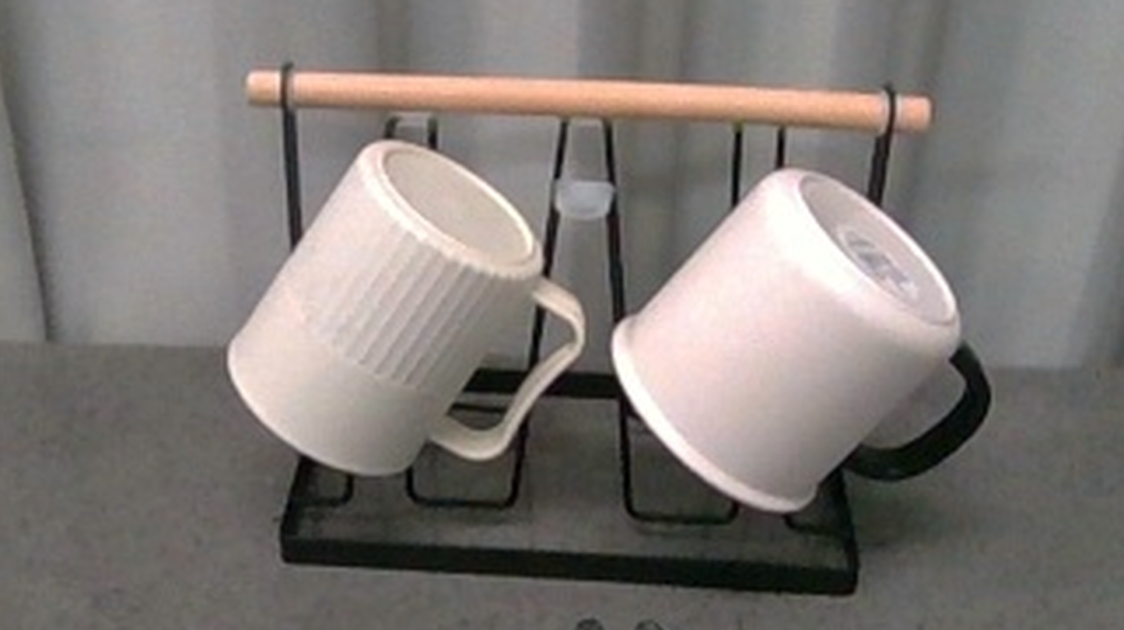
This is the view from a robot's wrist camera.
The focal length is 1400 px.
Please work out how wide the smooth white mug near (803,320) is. 4.3 in
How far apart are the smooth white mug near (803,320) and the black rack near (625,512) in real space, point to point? 6.0 in
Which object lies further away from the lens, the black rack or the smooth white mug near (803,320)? The black rack
